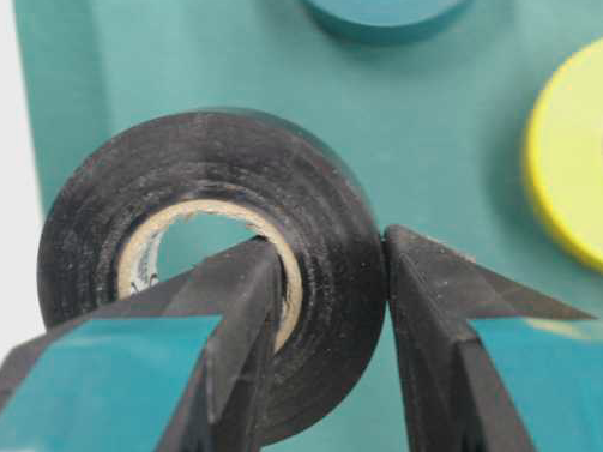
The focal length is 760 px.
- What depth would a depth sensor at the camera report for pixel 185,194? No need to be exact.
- I'd estimate 14 cm.
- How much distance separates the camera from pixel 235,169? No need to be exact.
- 14 cm.
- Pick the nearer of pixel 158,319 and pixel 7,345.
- Pixel 158,319 is closer to the camera.
